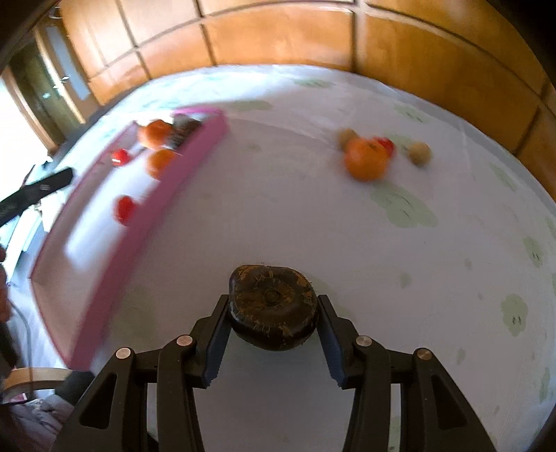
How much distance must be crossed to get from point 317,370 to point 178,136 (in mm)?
246

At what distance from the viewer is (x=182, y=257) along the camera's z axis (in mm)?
156

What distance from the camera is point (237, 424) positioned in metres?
0.099

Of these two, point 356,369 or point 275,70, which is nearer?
point 356,369

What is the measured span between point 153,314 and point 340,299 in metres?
0.136

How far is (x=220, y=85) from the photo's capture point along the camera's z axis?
307 millimetres

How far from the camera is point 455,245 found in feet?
0.451

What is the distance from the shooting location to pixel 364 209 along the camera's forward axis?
0.162 metres

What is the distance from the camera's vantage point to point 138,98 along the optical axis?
0.397 m

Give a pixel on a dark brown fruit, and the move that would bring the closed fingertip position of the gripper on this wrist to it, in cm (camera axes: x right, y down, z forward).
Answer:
[273, 306], offset (-0.1, -0.7, -3.2)

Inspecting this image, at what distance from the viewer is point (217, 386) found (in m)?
0.113

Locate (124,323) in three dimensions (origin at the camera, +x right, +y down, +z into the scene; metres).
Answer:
(-0.121, 0.065, 0.134)

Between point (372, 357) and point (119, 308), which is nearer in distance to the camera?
point (372, 357)

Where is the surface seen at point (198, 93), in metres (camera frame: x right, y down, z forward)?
(-0.136, -0.272, 0.302)

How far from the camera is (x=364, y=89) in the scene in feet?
0.841

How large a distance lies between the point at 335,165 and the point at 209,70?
45.3 centimetres

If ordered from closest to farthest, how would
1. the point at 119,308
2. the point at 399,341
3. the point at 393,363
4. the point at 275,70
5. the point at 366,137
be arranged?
the point at 393,363, the point at 399,341, the point at 119,308, the point at 366,137, the point at 275,70

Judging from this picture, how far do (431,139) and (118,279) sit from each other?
37.6 centimetres
